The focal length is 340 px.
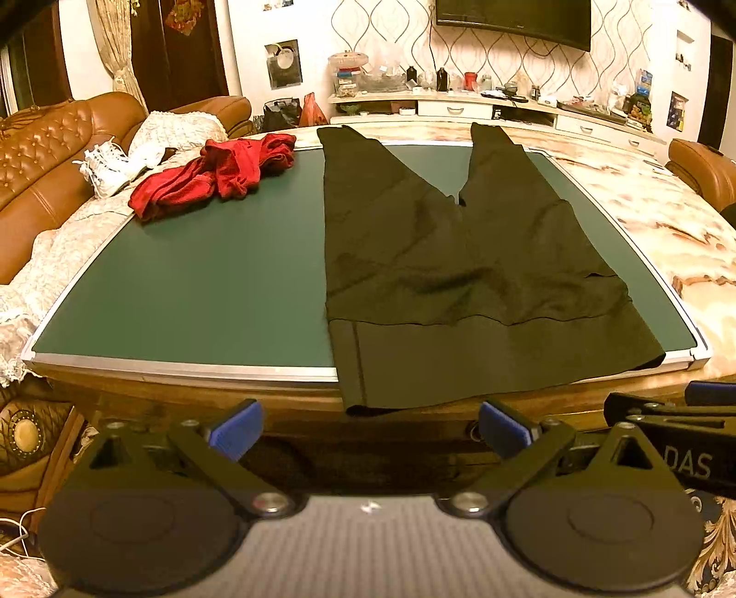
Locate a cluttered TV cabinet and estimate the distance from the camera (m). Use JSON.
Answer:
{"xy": [483, 106], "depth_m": 1.746}

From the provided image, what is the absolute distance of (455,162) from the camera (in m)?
0.565

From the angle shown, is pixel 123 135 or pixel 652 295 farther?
pixel 123 135

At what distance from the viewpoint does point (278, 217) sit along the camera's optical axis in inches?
17.43

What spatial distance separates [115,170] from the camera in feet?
3.250

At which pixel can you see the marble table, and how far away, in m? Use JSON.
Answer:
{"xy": [643, 212], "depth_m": 0.472}

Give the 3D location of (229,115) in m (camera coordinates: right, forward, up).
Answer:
(-0.682, 1.338, 0.973)

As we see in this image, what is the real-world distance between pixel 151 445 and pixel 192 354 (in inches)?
8.96

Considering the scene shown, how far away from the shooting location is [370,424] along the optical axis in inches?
11.05

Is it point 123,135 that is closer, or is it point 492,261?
point 492,261

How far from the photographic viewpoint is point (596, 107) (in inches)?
63.88

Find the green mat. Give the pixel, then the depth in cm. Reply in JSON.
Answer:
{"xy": [206, 285], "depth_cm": 34.9}

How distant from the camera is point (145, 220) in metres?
0.484

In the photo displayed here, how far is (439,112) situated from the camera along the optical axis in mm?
1809

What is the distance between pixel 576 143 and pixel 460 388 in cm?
92.5

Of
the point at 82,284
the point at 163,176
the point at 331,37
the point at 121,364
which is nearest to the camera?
the point at 121,364

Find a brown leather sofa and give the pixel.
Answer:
(41, 152)

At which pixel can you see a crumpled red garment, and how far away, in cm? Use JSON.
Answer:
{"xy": [216, 176], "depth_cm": 50.2}

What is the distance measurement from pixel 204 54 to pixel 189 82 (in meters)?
0.262

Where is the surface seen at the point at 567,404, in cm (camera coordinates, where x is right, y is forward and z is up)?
(17.2, 25.4, -7.7)

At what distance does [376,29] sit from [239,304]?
7.607ft

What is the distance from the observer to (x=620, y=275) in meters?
0.327
